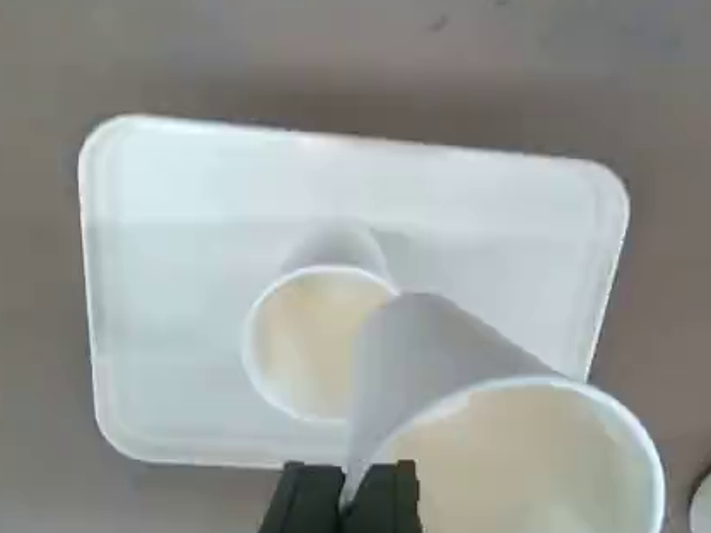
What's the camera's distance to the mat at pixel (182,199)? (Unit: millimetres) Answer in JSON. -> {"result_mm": 373}
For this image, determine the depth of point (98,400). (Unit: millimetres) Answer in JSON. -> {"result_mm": 418}
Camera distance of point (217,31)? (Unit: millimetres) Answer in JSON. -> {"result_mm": 345}
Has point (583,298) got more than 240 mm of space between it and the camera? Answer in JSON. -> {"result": true}
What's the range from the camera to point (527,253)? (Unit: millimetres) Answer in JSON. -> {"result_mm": 385}
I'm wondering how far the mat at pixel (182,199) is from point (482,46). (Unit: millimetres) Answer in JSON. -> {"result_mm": 182}
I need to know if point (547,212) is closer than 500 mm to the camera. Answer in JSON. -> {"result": true}
